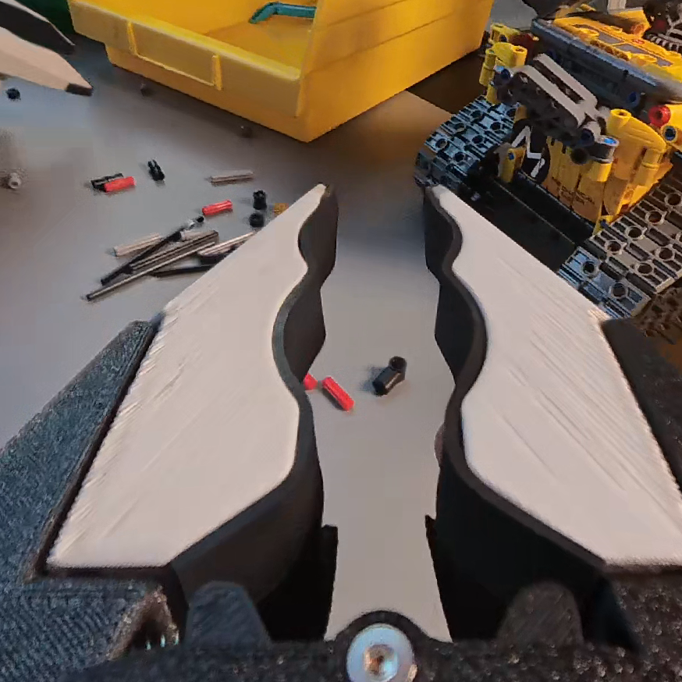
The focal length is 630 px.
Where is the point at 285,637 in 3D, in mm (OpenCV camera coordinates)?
(-14, 80, 192)

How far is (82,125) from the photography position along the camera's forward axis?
393 mm

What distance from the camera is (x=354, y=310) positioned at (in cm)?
28.8

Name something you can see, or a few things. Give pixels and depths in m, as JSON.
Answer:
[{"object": "red peg", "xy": [338, 393], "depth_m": 0.248}, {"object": "black peg", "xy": [389, 374], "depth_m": 0.253}]

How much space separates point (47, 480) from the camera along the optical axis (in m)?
0.08

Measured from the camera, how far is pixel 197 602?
0.06 meters

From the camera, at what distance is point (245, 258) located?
0.356 ft

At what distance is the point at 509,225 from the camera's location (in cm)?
31.1

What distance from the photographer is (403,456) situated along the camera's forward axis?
23.4 cm

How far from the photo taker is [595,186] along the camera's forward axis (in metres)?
0.26

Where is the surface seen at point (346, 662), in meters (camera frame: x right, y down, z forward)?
(0.001, 0.026, 0.056)
